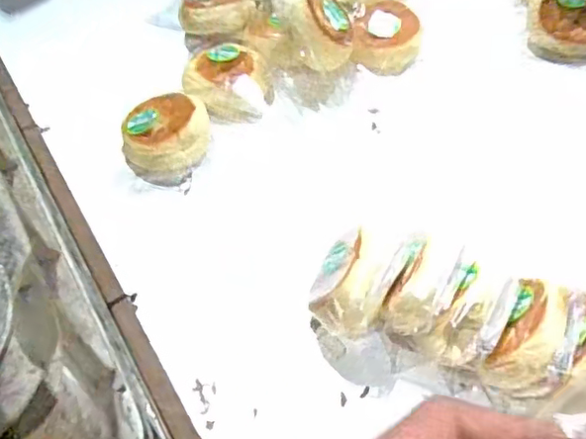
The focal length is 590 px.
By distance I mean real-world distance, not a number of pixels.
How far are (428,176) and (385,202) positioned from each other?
0.050m

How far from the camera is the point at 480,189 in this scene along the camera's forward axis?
0.573m

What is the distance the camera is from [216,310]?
0.521 metres

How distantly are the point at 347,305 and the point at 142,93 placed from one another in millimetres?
376

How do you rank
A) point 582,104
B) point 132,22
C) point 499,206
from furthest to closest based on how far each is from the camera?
point 132,22 → point 582,104 → point 499,206

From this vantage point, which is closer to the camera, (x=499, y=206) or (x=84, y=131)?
(x=499, y=206)

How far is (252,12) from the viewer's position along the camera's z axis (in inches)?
27.16

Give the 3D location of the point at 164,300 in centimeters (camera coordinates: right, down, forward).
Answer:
(-11.3, 7.1, 52.1)

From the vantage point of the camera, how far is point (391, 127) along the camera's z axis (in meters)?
0.618

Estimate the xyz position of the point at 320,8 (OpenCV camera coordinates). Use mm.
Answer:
(28, -218, 612)

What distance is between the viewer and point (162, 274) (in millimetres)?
537

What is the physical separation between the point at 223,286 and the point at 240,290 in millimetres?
16

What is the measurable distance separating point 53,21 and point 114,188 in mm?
317

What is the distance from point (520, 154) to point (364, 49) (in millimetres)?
200

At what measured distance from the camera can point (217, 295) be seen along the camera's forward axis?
531 mm

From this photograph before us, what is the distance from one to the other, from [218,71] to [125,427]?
0.411m

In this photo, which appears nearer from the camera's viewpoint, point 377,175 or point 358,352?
point 358,352

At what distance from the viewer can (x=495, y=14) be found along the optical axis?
0.699 meters

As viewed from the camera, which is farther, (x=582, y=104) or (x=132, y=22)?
(x=132, y=22)

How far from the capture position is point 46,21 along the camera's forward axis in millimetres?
763

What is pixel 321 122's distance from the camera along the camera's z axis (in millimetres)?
625

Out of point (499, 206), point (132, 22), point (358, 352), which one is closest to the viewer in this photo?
point (358, 352)

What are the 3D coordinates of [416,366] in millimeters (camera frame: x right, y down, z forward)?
(96, 114, 461)
